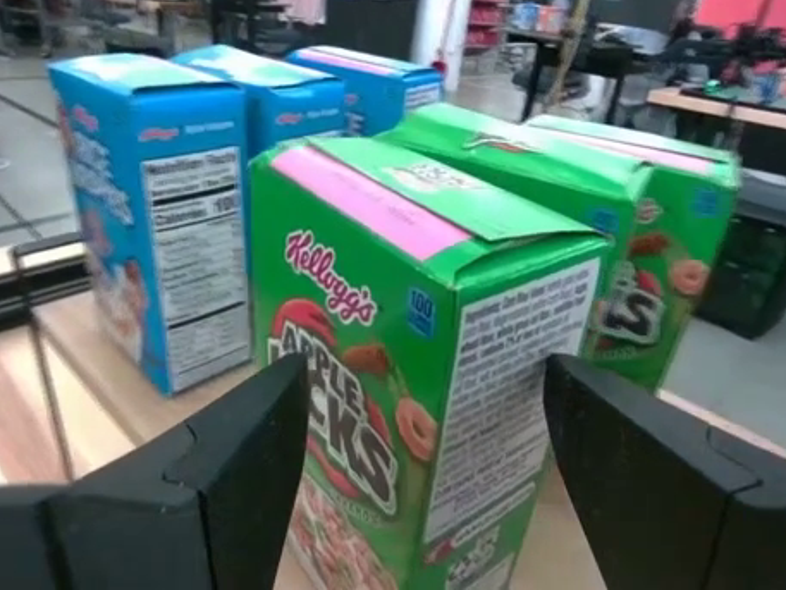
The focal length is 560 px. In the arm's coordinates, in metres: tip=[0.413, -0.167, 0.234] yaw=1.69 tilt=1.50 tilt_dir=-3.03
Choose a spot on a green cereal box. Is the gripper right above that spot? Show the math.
Green cereal box: at (427, 288)
Going straight down, the gripper lands at: (432, 380)
Gap right in the picture ≈ -0.003 m
Gap up in the picture ≈ -0.006 m (measured in the arm's xy plane; from this camera angle, the point appears above the landing spot)
Picture right, in the arm's axes = (cos(yaw), sin(yaw)) = (cos(1.69), sin(1.69)) = (-0.119, 0.993)
Picture up, in the arm's axes = (-sin(yaw), cos(yaw)) = (-0.993, -0.119)
Move = gap right × picture right + gap up × picture up = -0.003 × (-0.119, 0.993) + (-0.006) × (-0.993, -0.119) = (0.006, -0.002) m
New position = tip + move = (0.413, -0.167) + (0.006, -0.002) = (0.419, -0.169) m
Length of the move = √(0.006² + (-0.002)²) = 0.006 m
Lined up (within 0.02 m)? 0.006 < 0.02, so yes
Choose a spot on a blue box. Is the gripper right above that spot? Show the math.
Blue box: at (152, 116)
Going straight down, the gripper lands at: (432, 380)
Gap right in the picture ≈ -0.087 m
Gap up in the picture ≈ 0.099 m
Picture right, in the arm's axes = (cos(yaw), sin(yaw)) = (cos(1.69), sin(1.69)) = (-0.119, 0.993)
Picture up, in the arm's axes = (-sin(yaw), cos(yaw)) = (-0.993, -0.119)
Move = gap right × picture right + gap up × picture up = -0.087 × (-0.119, 0.993) + 0.099 × (-0.993, -0.119) = (-0.088, -0.098) m
New position = tip + move = (0.413, -0.167) + (-0.088, -0.098) = (0.325, -0.265) m
Length of the move = √((-0.088)² + (-0.098)²) = 0.132 m
Lined up (within 0.02 m)? 0.132 ≥ 0.02, so no
